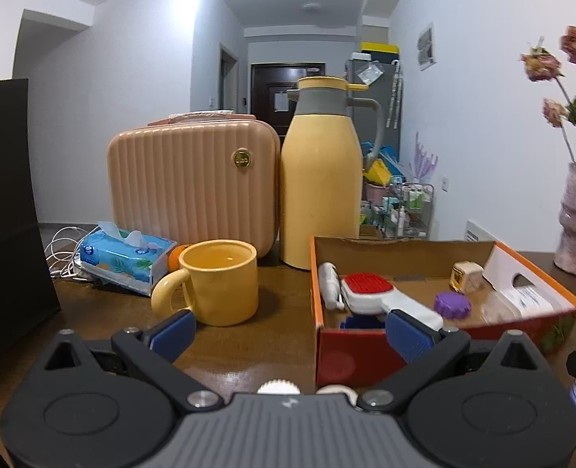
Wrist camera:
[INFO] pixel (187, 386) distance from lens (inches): 2.5
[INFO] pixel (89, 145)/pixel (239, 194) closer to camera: pixel (239, 194)
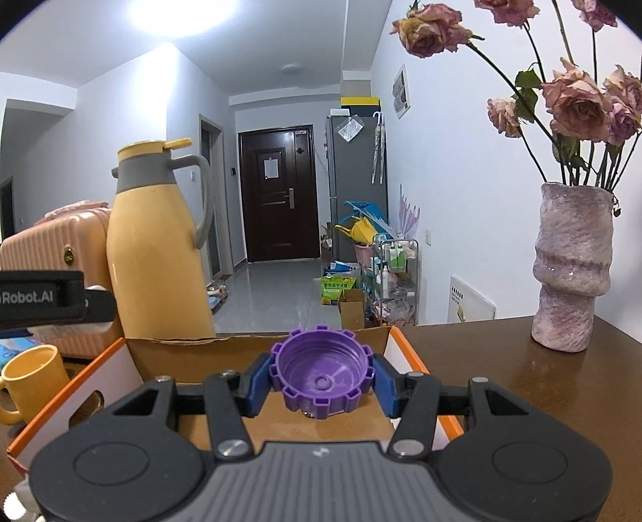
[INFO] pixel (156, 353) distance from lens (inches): 12.5
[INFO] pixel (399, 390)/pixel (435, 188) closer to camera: pixel (399, 390)
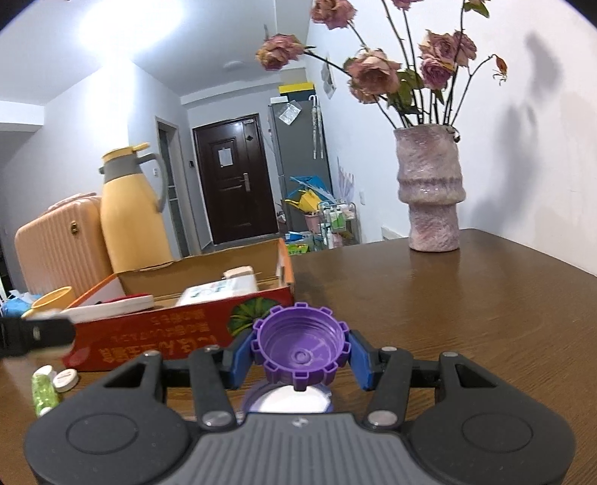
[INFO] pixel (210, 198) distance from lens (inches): 185.5
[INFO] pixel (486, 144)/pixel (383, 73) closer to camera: pixel (383, 73)
